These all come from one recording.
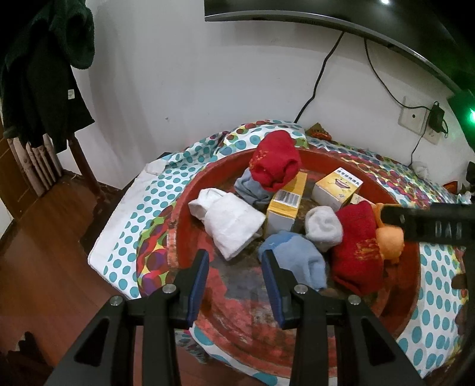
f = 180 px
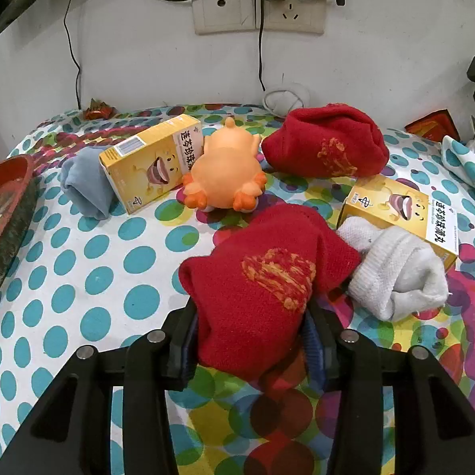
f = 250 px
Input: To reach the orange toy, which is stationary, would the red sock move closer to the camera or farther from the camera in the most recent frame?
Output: farther
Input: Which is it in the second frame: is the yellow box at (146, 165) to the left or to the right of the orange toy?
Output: left
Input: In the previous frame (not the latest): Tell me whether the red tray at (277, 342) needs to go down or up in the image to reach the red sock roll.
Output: up
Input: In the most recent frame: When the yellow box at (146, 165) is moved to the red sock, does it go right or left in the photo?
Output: right
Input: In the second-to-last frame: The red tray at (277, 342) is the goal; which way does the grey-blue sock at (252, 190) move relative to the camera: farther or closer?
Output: closer
